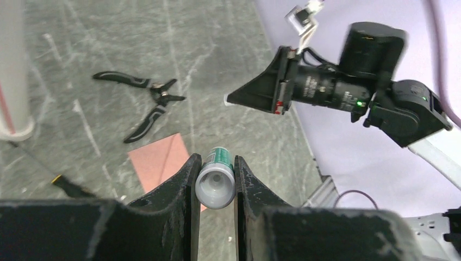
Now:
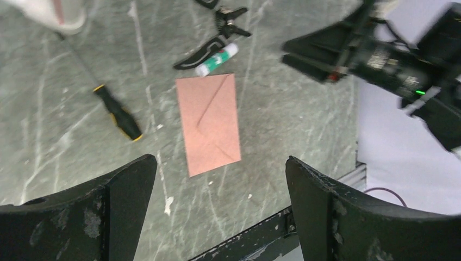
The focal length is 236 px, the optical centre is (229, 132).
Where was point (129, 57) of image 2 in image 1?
[81, 145]
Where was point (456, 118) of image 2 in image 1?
moved
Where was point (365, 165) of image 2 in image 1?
[330, 177]
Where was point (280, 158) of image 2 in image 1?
hidden
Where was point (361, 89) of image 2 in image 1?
[300, 114]
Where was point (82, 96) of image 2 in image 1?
[42, 191]
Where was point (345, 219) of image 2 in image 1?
on the gripper
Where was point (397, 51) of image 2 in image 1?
moved
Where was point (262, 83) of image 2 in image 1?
[208, 133]
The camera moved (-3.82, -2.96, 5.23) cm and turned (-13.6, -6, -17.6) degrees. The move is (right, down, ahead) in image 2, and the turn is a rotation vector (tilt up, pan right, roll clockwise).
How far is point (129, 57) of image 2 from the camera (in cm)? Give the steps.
Same point in image 1: (81, 145)
Lens distortion: small
With the camera's turn undone = (81, 145) rotated by (13.6, 6, 17.6) degrees = (120, 49)
Disparity in x = 120 - 129 = -9 px, too small to triangulate
Depth ≈ 32.3 cm
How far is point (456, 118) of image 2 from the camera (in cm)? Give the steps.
Same point in image 1: it moved, so can't triangulate
Depth ≈ 27.5 cm
